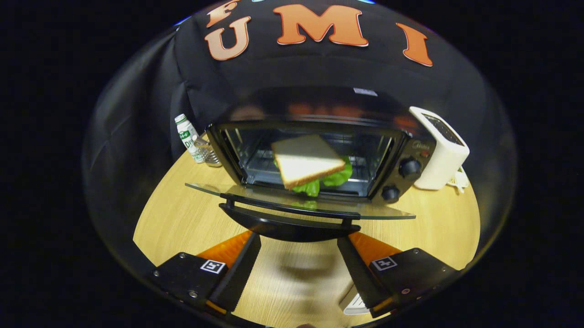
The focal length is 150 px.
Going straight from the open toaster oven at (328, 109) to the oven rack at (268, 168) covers 17.9 cm.
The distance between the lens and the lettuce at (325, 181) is 21.7 cm.
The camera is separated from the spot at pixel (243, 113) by 18.4 cm.
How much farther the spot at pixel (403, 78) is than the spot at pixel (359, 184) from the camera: 10.3 cm.
